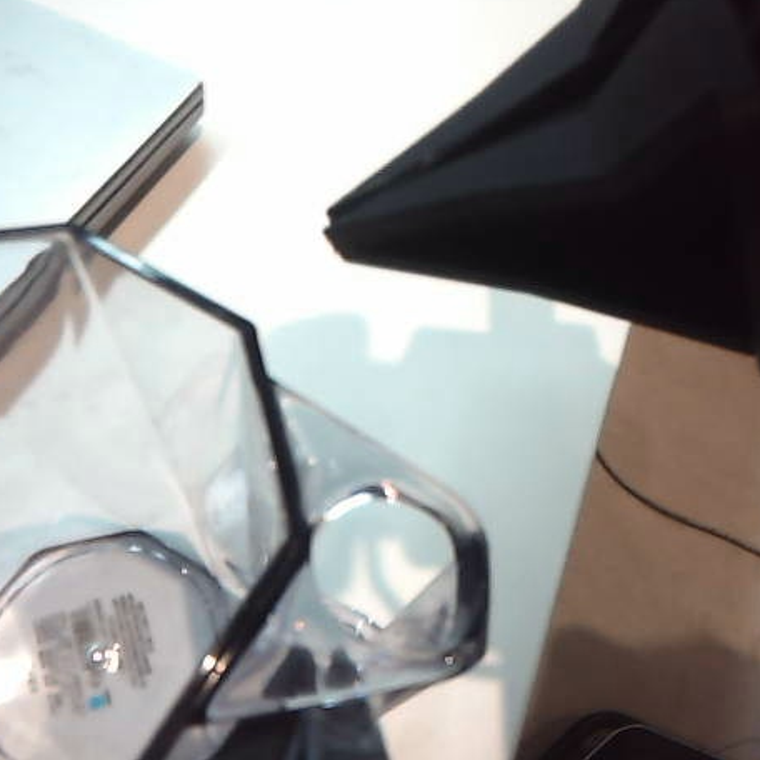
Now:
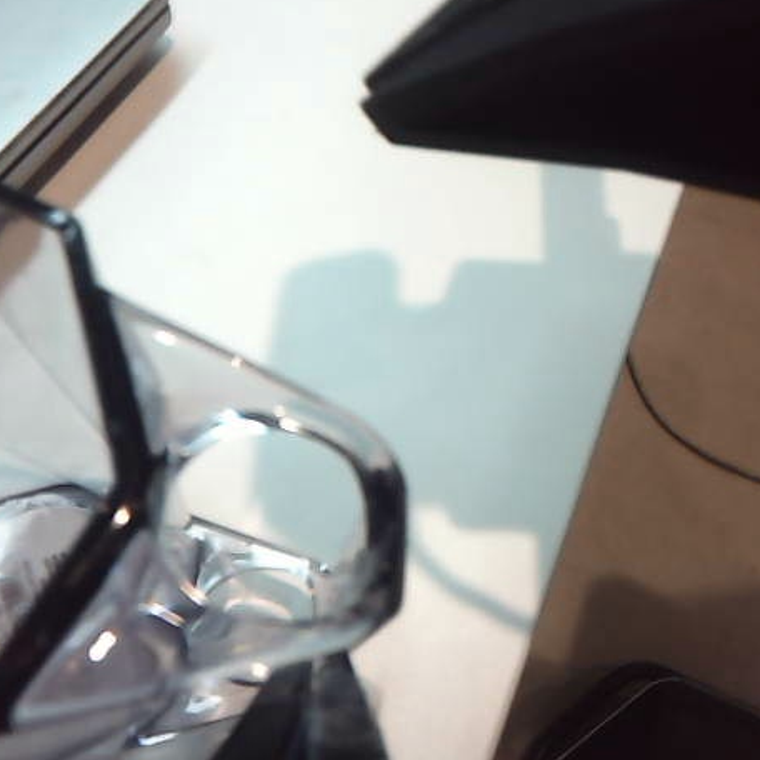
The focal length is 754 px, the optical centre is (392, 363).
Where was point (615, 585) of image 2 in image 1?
[576, 637]
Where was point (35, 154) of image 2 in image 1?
[91, 228]
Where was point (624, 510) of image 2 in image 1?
[582, 562]
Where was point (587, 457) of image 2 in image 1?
[583, 495]
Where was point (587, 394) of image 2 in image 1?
[580, 439]
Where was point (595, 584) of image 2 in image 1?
[557, 635]
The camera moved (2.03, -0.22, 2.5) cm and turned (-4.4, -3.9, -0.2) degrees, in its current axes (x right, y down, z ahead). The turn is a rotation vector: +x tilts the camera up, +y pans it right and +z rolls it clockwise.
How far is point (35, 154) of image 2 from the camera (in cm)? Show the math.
Match in image 1: (91, 228)
Lens distortion: small
Corrected for the turn = (91, 228) rotated by (4.4, 3.9, 0.2) degrees = (145, 170)
Disparity in x = 145 - 35 = 110 px
Pixels from centre = 145 - 392 = -247 px
Depth = (focal length * move right - pixels from centre * move ahead) / disparity = (754 * 2.03 - (-247) * 2.5) / 110 = (1530.62 - (-617.5)) / 110 = 2148.12 / 110 = 19.5 cm
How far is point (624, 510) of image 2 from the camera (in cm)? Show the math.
Match in image 1: (582, 562)
Lens distortion: small
Corrected for the turn = (582, 562) rotated by (4.4, 3.9, 0.2) degrees = (633, 505)
Disparity in x = 633 - 624 = 9 px, too small to triangulate
Depth ≈ 94.5 cm
